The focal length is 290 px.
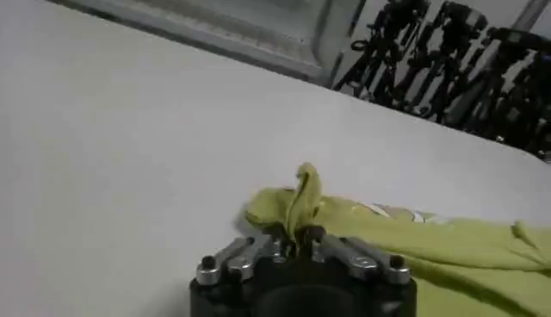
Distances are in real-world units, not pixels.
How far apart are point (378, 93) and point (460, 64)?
1.645ft

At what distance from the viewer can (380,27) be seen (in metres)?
1.178

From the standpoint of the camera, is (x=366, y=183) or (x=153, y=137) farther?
(x=366, y=183)

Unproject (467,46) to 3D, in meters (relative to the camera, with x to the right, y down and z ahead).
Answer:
(0.843, -0.513, 1.245)

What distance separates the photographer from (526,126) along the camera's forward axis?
126.8 centimetres

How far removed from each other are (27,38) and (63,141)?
0.815ft

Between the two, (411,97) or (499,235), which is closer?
(499,235)

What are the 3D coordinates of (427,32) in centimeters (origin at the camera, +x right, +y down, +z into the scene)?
(58.6, -50.3, 109.3)

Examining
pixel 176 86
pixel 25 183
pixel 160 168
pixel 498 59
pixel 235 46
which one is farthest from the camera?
pixel 498 59

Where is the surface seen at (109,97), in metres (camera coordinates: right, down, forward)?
(-0.188, -0.073, 0.319)

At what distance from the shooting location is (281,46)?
1126mm

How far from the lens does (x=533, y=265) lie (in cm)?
28.5

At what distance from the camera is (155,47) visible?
496 millimetres

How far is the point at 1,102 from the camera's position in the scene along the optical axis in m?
0.256

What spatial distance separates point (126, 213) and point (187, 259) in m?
0.057

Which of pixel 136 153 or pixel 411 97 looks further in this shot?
pixel 411 97

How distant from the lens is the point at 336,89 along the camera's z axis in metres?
1.409

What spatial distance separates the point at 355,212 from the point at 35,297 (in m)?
0.235

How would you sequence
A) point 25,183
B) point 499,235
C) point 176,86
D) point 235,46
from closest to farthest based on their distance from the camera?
point 25,183 → point 499,235 → point 176,86 → point 235,46

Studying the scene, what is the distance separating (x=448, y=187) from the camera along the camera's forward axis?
404 millimetres

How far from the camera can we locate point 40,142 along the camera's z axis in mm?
230

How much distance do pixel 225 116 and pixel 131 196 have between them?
18.1cm

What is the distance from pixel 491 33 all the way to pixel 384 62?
617mm
